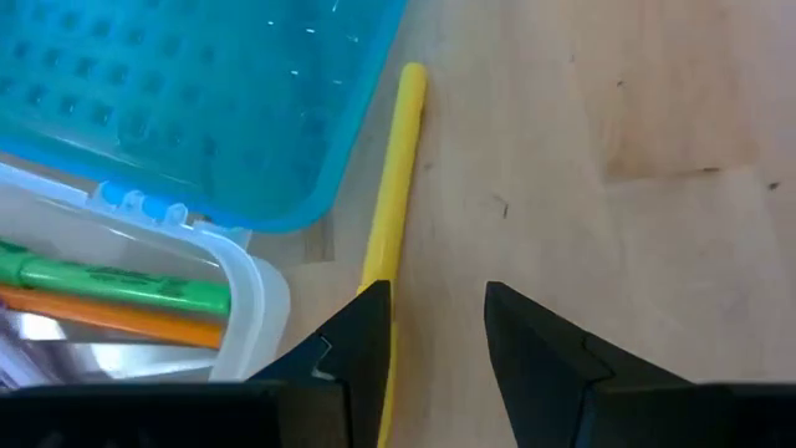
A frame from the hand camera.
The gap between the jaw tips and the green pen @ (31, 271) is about 0.12 metres.
